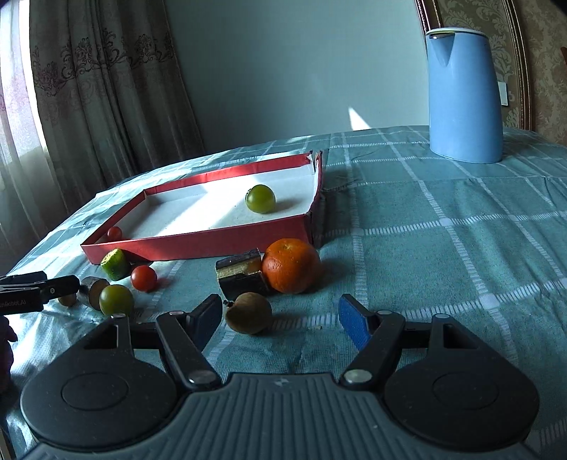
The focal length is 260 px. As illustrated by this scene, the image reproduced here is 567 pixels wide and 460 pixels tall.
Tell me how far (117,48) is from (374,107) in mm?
1201

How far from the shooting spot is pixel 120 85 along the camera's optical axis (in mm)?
913

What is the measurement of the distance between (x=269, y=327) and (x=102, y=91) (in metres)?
1.235

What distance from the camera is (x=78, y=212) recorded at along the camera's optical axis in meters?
0.624

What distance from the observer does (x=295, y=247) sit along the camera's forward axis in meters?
0.195

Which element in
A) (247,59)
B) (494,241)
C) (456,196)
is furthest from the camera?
(247,59)

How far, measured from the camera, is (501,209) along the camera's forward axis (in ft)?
0.713

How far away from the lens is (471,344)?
0.206ft

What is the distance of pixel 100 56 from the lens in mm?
788

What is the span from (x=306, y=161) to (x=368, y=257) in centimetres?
22.0

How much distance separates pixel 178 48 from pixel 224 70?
37.6 cm

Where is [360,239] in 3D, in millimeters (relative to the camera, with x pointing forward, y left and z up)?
(238, -74, -3)

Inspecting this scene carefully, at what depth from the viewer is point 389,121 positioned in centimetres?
96.5

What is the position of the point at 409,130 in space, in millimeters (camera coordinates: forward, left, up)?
(563, -321, 261)

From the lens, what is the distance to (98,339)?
0.224 feet

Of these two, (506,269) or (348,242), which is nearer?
(506,269)

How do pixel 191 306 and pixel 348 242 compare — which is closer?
pixel 191 306

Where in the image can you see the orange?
(291, 265)
